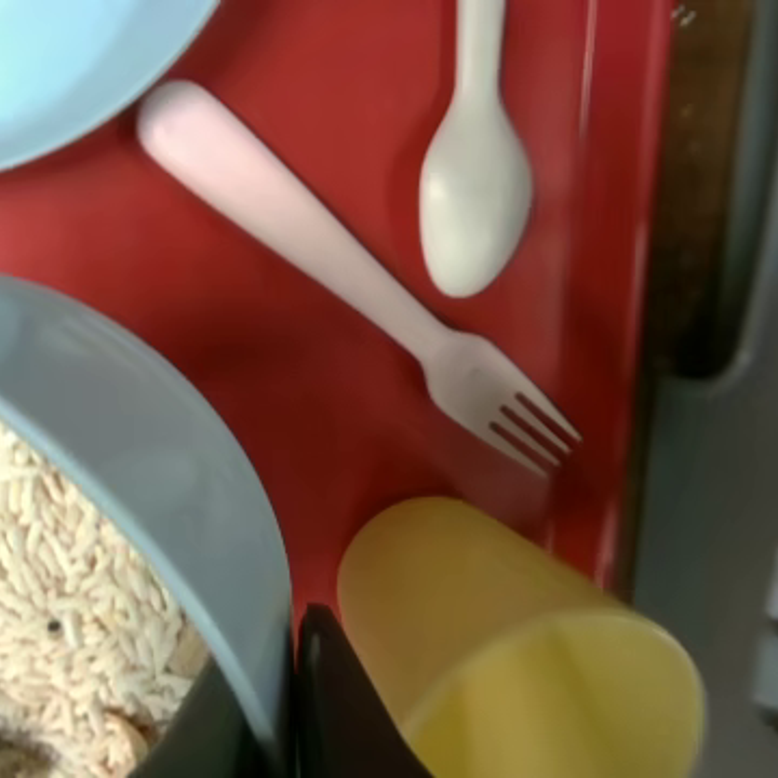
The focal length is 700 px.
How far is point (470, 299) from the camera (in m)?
0.21
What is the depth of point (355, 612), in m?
0.20
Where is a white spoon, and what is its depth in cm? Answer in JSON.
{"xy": [476, 184], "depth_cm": 19.2}
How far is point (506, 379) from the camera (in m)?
0.21
